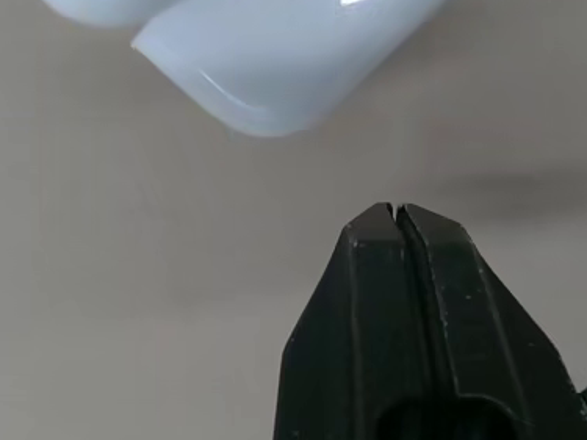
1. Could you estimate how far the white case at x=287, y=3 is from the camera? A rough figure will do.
From where the picture was taken, the white case at x=287, y=3 is about 9 cm away.
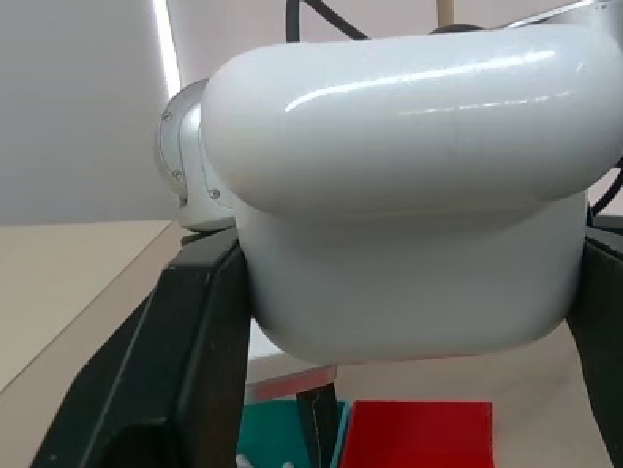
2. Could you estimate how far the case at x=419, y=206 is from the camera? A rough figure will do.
From where the picture was taken, the case at x=419, y=206 is about 8 cm away.
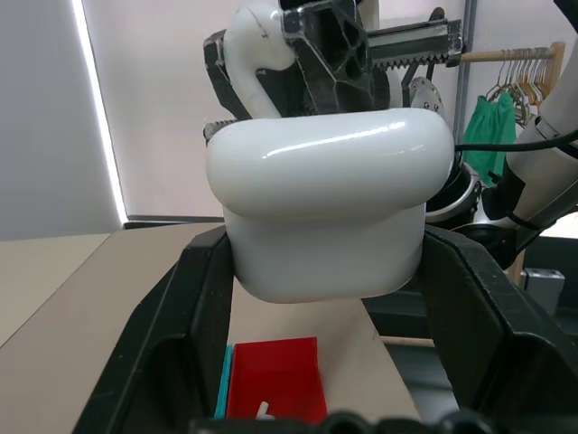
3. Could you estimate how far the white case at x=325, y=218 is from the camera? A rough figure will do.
From where the picture was taken, the white case at x=325, y=218 is about 8 cm away.
